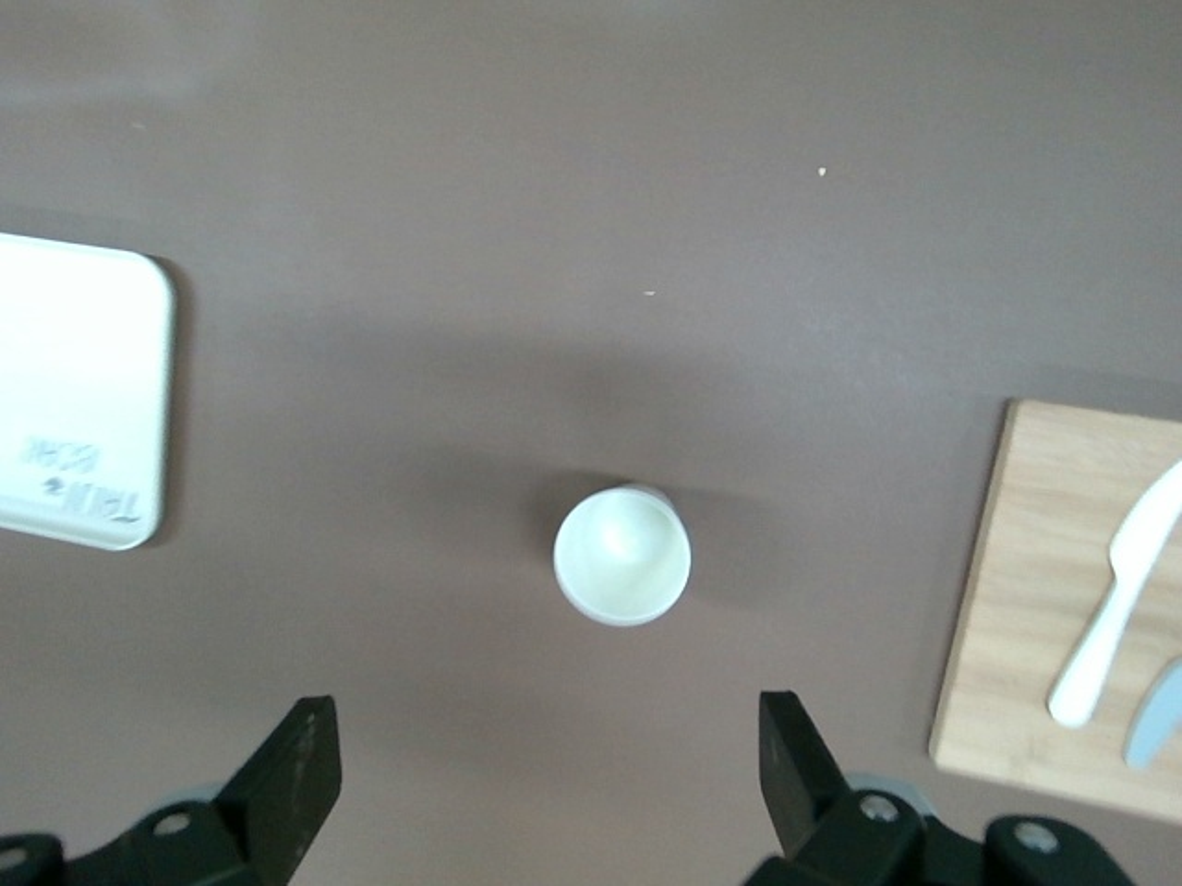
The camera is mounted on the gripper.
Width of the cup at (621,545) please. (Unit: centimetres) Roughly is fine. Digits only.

8

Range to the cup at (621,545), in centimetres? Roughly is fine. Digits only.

44

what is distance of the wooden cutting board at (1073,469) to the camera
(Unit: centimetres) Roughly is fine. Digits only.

42

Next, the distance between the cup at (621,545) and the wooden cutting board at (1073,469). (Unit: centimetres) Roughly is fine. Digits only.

27

